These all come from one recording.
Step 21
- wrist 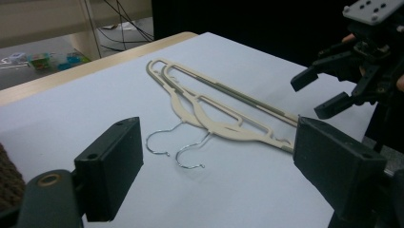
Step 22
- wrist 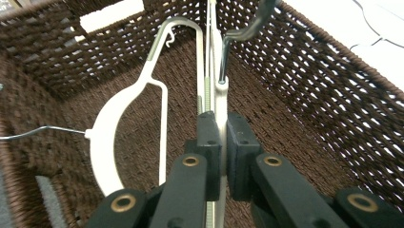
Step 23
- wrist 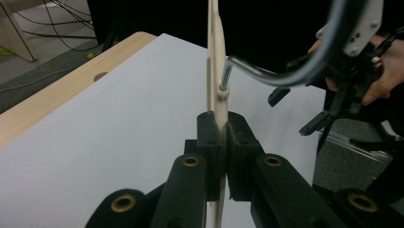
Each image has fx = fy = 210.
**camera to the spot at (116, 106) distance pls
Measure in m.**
0.431 m

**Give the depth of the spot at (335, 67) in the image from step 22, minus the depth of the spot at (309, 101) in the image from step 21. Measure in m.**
-0.228 m

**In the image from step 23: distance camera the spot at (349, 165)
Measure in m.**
1.123 m

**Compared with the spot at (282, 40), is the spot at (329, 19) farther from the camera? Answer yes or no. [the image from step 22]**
yes

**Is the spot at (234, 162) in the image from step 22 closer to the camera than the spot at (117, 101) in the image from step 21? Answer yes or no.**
yes

